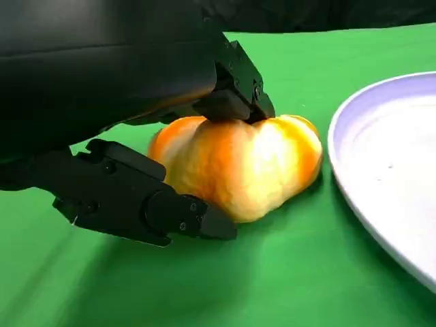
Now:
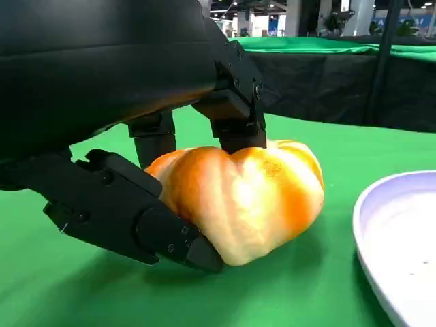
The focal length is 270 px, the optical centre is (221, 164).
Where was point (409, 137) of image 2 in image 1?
[374, 35]
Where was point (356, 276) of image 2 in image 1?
[334, 191]
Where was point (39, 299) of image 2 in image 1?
[68, 271]
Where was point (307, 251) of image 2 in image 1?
hidden
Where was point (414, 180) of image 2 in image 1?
[380, 90]
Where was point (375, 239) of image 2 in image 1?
[348, 156]
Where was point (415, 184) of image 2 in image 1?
[380, 94]
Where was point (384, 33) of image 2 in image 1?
out of view
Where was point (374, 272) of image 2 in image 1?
[349, 191]
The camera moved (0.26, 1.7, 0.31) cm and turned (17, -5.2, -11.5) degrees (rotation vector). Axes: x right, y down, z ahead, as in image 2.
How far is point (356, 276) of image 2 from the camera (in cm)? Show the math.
In image 1: (334, 191)
Lens distortion: small
With the camera's turn undone = (334, 191) rotated by (-17, 5.2, 11.5) degrees = (359, 309)
Shift in y = 309 − 276 = 33 px
Pixels from centre = 309 − 164 = 145 px
Depth = (focal length × move down − pixels from centre × move ahead) / shift = (270 × 1.7 − 145 × 0.31) / 33 = (459 − 44.95) / 33 = 414.05 / 33 = 12.5 cm
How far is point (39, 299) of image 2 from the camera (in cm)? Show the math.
In image 1: (68, 271)
Lens distortion: small
With the camera's turn undone = (68, 271) rotated by (-17, 5.2, 11.5) degrees = (49, 332)
Shift in y = 332 − 299 = 33 px
Pixels from centre = 332 − 164 = 168 px
Depth = (focal length × move down − pixels from centre × move ahead) / shift = (270 × 1.7 − 168 × 0.31) / 33 = (459 − 52.08) / 33 = 406.92 / 33 = 12.3 cm
